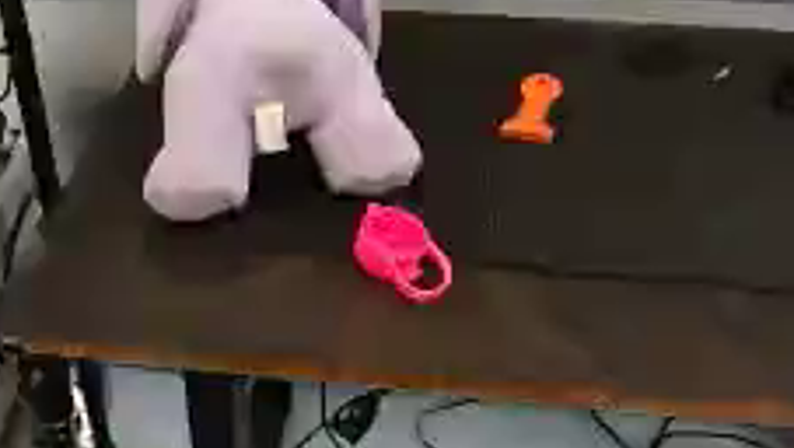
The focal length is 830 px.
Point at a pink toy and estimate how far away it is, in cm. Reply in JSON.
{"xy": [407, 257], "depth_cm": 58.2}
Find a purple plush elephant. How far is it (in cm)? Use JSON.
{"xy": [267, 50], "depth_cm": 59.6}
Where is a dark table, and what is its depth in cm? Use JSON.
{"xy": [708, 225], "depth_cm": 64.5}
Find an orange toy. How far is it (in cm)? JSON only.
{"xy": [529, 110], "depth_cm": 76.2}
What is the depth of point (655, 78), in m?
0.846
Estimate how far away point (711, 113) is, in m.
0.790
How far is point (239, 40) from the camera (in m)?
0.596
